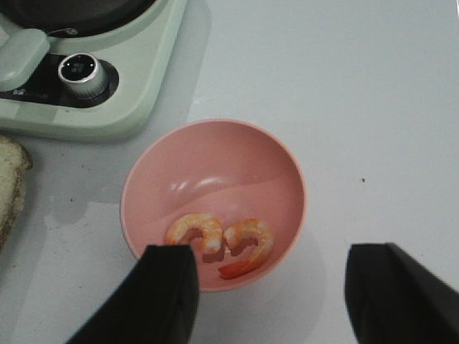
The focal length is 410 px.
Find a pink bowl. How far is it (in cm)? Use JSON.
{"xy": [223, 168], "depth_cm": 35.2}
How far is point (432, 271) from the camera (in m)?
0.330
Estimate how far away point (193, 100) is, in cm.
40.9
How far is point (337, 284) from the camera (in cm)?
32.7
